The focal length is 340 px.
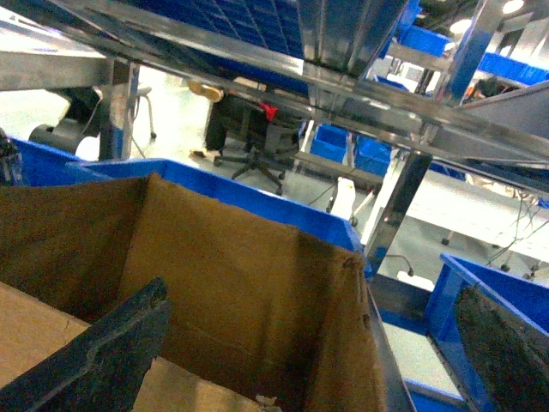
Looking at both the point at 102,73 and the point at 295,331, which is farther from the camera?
the point at 102,73

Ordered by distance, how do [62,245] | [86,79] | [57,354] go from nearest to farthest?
[57,354], [62,245], [86,79]

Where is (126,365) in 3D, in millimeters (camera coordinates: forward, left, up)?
(77, 34, -34)

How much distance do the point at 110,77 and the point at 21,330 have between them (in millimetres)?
703

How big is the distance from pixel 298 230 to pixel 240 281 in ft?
0.339

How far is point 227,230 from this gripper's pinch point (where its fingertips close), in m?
0.357

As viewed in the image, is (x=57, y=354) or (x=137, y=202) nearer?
(x=57, y=354)

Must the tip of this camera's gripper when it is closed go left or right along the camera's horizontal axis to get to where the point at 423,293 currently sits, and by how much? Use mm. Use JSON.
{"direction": "right", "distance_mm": 352}

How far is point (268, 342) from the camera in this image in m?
0.458

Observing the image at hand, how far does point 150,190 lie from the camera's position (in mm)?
460

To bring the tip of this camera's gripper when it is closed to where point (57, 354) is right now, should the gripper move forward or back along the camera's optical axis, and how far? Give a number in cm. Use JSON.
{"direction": "back", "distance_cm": 3.3}

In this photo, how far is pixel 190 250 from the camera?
0.461 metres

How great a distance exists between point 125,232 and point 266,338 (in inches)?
9.19

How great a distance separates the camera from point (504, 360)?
0.079 metres

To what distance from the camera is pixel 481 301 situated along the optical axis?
8.8 cm

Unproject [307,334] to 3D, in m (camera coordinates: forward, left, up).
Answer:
(0.447, -0.036, -0.158)

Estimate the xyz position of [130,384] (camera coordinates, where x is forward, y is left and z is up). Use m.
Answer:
(0.080, 0.035, -0.040)

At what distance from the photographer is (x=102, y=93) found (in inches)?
29.80

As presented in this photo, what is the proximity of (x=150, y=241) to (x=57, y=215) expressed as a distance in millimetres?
146

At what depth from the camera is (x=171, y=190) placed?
456 millimetres

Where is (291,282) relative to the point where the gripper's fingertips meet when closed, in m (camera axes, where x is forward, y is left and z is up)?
(0.341, -0.006, -0.067)

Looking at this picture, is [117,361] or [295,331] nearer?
[117,361]

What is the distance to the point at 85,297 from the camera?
411mm

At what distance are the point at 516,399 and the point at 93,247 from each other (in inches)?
16.53

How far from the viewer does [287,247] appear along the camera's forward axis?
1.439 ft

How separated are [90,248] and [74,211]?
6.1 cm

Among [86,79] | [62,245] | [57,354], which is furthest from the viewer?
[86,79]
